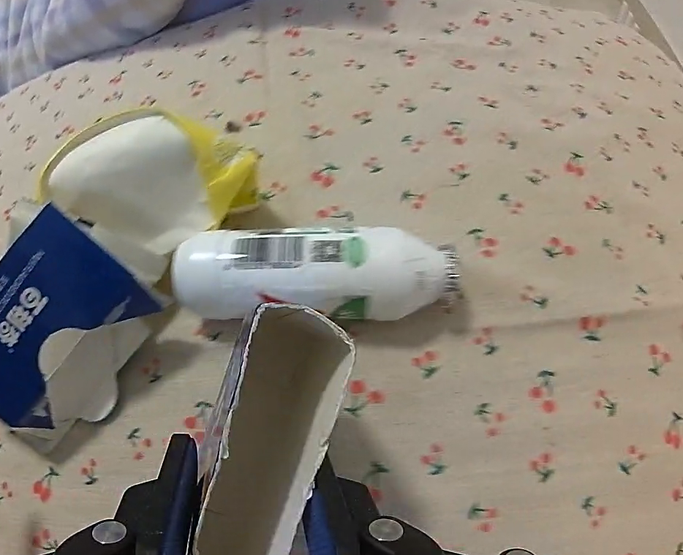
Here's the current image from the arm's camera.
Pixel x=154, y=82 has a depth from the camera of thirty-one centimetres.
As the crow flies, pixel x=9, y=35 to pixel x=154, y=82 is twenty-eight centimetres.
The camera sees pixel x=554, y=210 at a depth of twenty-three centimetres.
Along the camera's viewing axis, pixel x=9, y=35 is thirty-seven centimetres out.
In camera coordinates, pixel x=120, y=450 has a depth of seventeen centimetres.
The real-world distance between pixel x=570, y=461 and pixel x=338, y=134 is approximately twenty-one centimetres.
